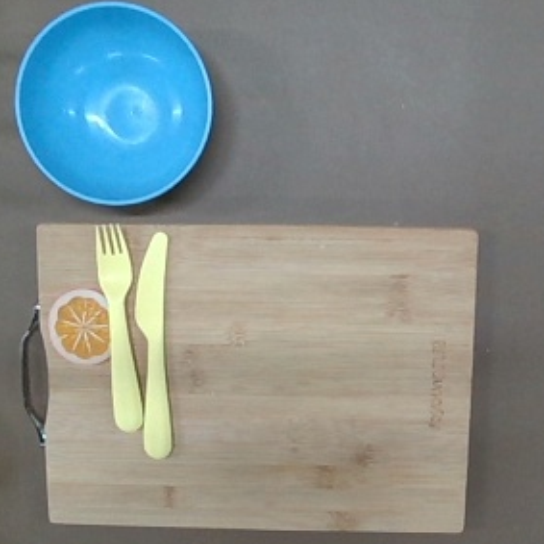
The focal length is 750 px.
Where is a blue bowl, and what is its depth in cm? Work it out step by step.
Position in the image: (114, 85)
Edges: (114, 2), (114, 204)
Span in pixels = 204 - 2 = 202 px
Actual span ~ 13.5 cm
Depth = focal length * actual span / span in pixels = 750 * 13.5 / 202 = 50.1 cm
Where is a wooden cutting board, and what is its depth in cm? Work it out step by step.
Position in the image: (320, 339)
Edges: (48, 374), (469, 381)
Span in pixels = sqrt((469 - 48)**2 + (381 - 374)**2) = 421 px
Actual span ~ 32.1 cm
Depth = focal length * actual span / span in pixels = 750 * 32.1 / 421 = 57.2 cm
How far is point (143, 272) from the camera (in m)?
0.555
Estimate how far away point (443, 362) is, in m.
0.562
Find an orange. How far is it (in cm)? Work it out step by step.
Position in the image: (79, 314)
Edges: (78, 291), (78, 362)
Span in pixels = 362 - 291 = 71 px
Actual span ~ 5.4 cm
Depth = focal length * actual span / span in pixels = 750 * 5.4 / 71 = 57.0 cm
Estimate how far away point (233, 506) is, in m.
0.583
